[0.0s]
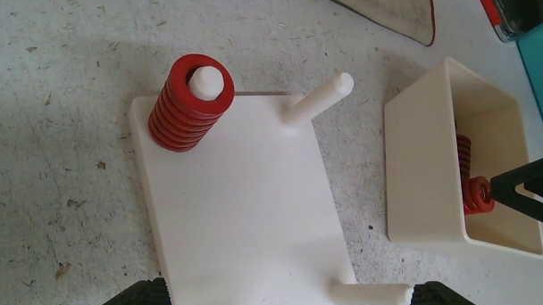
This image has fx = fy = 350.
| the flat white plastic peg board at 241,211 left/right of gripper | left |
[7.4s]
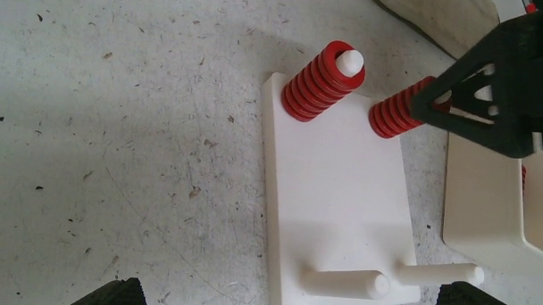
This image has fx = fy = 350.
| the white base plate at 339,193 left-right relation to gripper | right |
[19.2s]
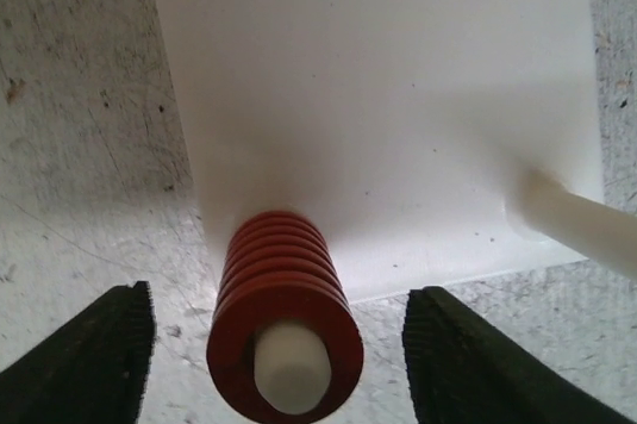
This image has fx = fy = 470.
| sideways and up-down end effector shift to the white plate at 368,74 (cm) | right 2.3; up 3.5 |
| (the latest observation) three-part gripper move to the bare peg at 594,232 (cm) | right 7.0; up 1.1; forward 1.4 |
